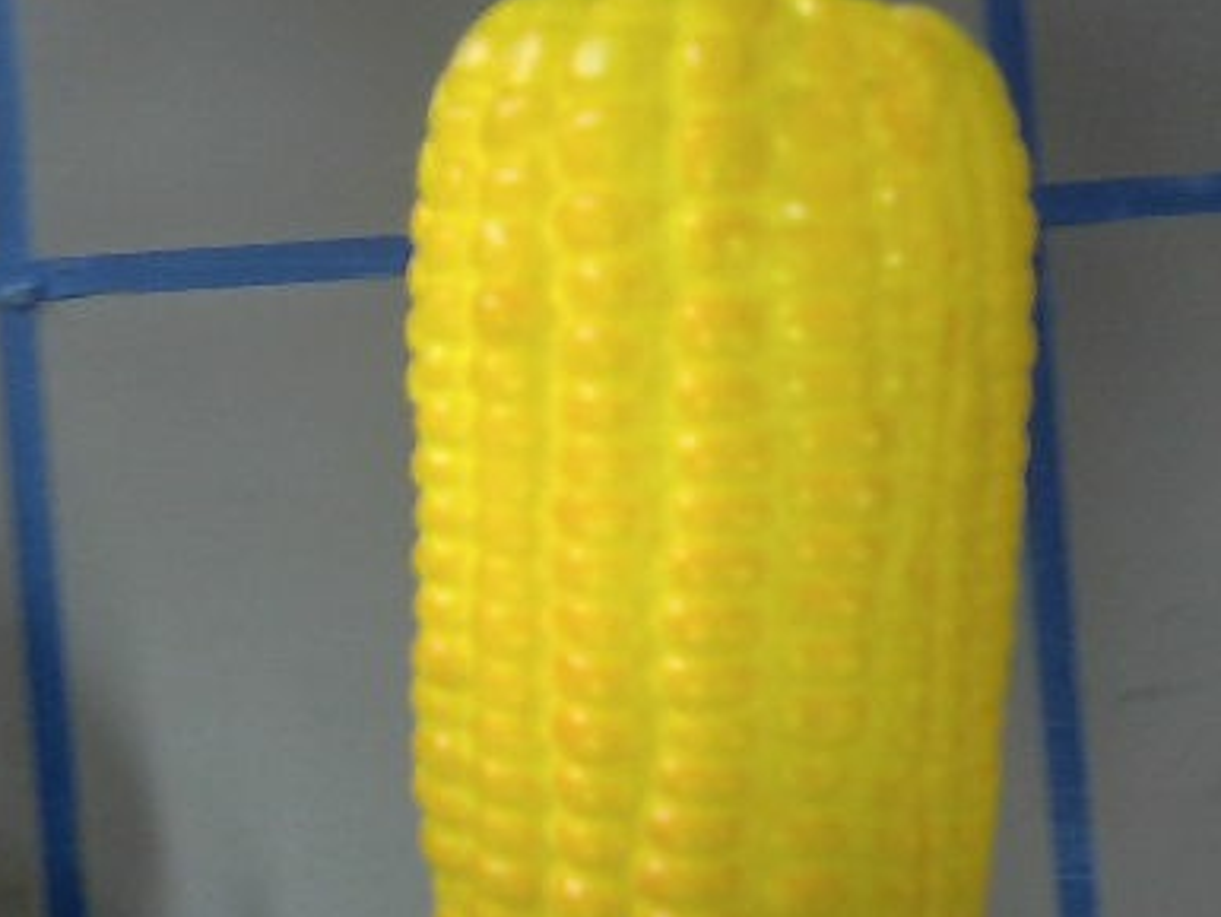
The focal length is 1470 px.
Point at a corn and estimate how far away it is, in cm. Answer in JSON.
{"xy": [718, 331], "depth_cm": 10.5}
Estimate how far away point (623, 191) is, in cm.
10.6
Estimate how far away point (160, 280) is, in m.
0.351
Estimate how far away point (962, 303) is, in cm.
10.8
